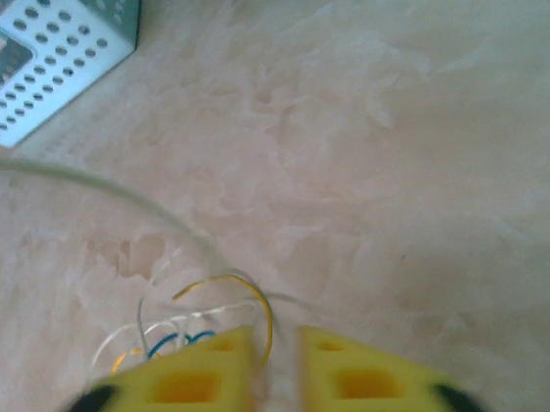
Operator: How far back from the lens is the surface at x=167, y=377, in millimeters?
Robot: 70 millimeters
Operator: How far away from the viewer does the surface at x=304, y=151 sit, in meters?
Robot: 0.175 meters
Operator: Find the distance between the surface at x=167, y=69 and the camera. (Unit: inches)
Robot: 10.8 inches
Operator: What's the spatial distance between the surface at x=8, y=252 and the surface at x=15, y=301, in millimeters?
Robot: 56 millimeters
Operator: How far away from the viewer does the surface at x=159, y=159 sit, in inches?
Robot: 9.3 inches
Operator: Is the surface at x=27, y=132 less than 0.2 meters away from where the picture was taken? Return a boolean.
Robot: False
